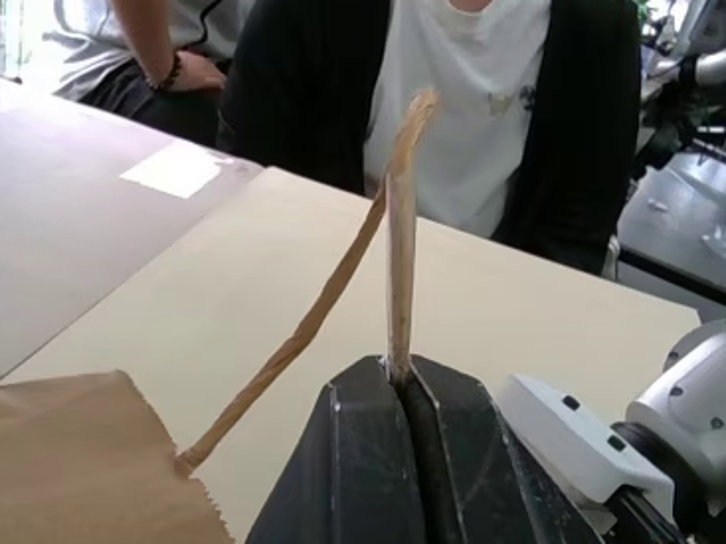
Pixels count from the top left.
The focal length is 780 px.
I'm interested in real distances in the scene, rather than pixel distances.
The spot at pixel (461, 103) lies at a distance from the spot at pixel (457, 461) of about 0.913 m.
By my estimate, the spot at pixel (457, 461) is 0.069 m from the camera.
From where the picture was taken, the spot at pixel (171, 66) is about 1.379 m away.
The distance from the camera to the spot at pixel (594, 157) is 0.983 m.
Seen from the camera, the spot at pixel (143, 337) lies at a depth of 0.445 m.
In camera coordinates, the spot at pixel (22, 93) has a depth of 0.752 m.
